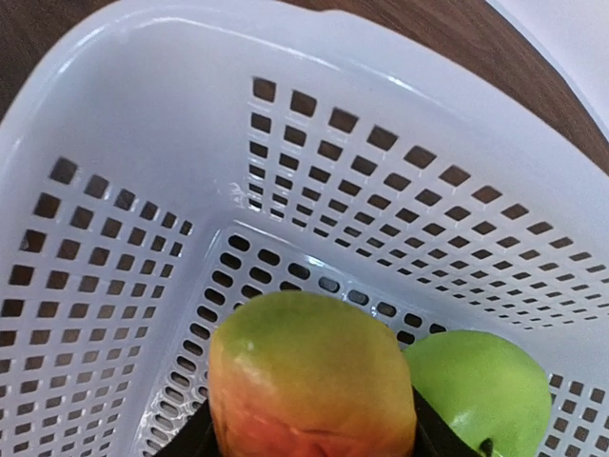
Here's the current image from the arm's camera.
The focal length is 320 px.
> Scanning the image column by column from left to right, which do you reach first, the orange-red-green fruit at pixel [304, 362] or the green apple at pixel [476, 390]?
the orange-red-green fruit
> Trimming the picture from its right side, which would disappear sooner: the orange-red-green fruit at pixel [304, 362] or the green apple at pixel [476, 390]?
the green apple
